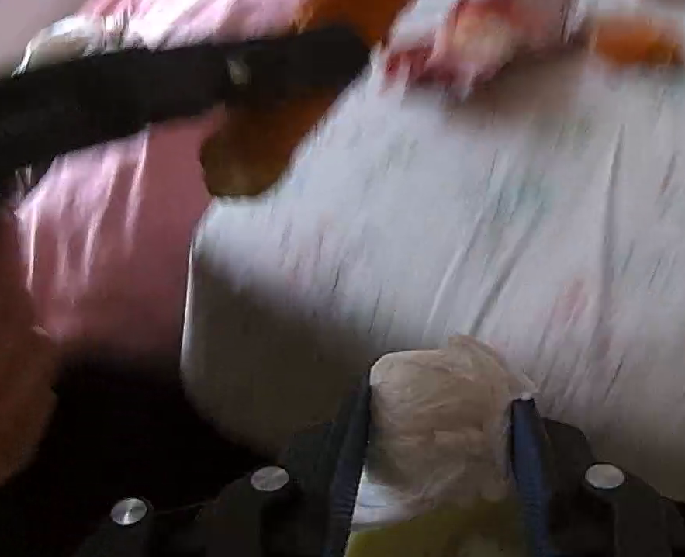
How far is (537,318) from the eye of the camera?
14.8cm

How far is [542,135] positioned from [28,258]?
1.375ft

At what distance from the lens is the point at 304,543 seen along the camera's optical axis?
0.223 feet

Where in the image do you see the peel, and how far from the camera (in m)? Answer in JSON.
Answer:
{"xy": [258, 140], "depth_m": 0.119}

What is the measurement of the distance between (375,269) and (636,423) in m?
0.116

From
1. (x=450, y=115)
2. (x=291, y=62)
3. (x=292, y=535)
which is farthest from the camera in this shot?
(x=450, y=115)

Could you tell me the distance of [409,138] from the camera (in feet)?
0.771

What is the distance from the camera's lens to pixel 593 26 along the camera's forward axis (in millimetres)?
228

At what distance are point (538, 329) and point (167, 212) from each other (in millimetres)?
299

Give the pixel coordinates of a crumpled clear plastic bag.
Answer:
(437,427)

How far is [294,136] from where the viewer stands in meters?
0.119

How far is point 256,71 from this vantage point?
101mm

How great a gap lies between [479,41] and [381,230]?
0.357 ft

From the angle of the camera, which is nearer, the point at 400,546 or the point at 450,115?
the point at 450,115

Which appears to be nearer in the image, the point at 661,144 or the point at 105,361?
the point at 661,144

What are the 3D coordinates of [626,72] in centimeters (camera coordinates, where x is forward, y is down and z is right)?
(19.4, -10.6, 13.9)

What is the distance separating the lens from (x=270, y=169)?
123 millimetres

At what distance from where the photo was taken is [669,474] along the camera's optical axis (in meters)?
0.103

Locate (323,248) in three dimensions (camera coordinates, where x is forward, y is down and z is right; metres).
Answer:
(0.216, -0.013, -0.009)
